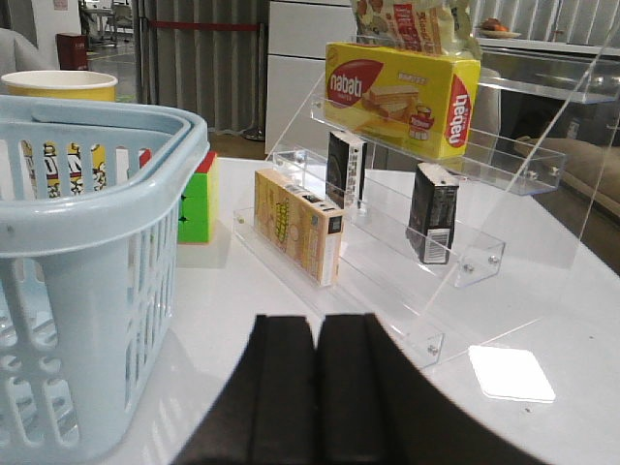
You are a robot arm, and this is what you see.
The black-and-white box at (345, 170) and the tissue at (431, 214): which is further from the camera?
the black-and-white box
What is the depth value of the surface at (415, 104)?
0.462 m
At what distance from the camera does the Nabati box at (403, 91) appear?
0.473 m
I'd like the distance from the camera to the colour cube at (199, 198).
0.552 m
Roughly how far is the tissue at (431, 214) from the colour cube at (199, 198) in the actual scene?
0.280 m
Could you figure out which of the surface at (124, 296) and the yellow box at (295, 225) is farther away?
the yellow box at (295, 225)
